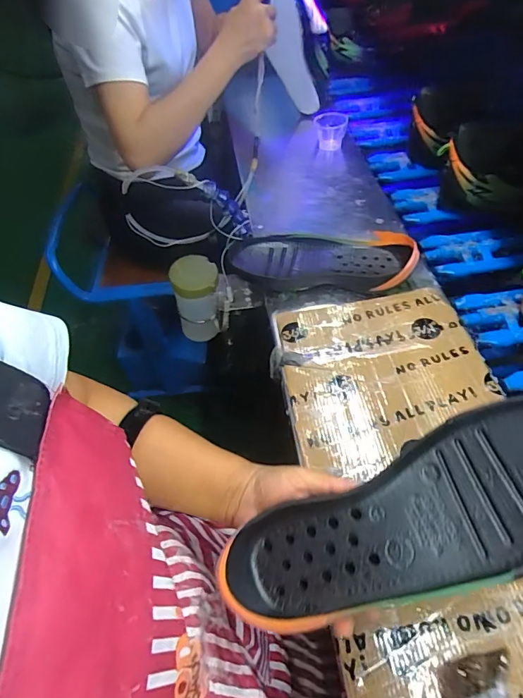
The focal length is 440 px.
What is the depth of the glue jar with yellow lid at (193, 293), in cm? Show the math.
Edges: (187, 255), (209, 340)
True span: about 14.5 cm
Span in the image = sqrt((209 - 187)^2 + (340 - 255)^2) = 88 px
Depth = focal length * true span / span in the image = 440 * 14.5 / 88 = 72.5 cm
